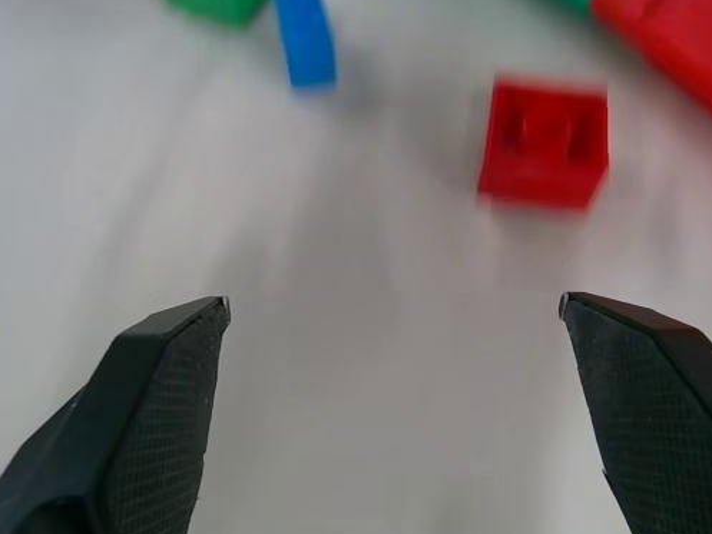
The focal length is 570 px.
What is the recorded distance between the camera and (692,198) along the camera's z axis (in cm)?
17.3

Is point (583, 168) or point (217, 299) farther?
point (583, 168)

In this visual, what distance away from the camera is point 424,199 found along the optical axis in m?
0.170

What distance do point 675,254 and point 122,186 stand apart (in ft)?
0.553

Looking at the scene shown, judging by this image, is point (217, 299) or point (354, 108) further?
point (354, 108)

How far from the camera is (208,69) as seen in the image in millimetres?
196

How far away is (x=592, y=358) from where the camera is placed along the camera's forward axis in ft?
0.299

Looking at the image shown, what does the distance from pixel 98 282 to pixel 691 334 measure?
14.5 cm

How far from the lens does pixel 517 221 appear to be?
0.166 m

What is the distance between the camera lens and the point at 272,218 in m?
0.168

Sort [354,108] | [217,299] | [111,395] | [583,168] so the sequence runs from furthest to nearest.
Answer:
[354,108] → [583,168] → [217,299] → [111,395]

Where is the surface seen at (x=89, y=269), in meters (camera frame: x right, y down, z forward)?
(-0.075, 0.001, 0.161)

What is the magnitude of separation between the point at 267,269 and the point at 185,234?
28 millimetres

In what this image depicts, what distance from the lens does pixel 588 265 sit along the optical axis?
0.163 meters

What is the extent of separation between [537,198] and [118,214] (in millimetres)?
124

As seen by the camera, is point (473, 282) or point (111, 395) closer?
point (111, 395)

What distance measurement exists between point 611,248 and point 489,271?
0.039 metres

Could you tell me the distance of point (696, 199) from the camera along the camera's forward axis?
172 millimetres

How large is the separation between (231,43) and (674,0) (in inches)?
5.55

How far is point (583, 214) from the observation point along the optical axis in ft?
0.552

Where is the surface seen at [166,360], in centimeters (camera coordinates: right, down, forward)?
(-2.4, 1.2, 7.4)

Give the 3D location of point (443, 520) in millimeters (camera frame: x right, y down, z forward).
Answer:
(20, 58, 129)

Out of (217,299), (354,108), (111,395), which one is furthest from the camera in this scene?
(354,108)
